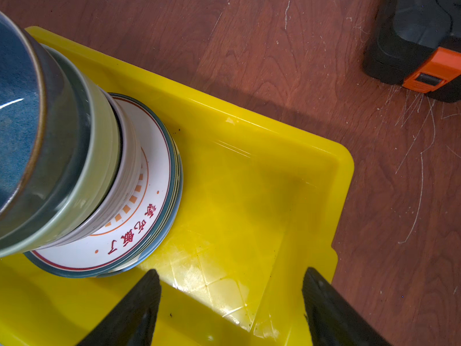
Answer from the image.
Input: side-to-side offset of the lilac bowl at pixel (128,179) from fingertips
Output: 9.3 cm left.
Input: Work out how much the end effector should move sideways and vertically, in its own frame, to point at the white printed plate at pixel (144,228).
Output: 9.2 cm left; 6.2 cm down.
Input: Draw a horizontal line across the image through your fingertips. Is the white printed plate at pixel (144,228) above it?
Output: Yes.
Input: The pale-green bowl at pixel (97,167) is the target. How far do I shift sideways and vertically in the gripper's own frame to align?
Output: 9.6 cm left; 2.4 cm up.
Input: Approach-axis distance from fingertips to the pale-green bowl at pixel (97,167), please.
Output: Approx. 6.7 cm.
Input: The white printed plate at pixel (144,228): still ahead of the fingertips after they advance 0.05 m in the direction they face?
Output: Yes.
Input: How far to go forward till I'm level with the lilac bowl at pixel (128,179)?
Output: Approx. 9.7 cm.
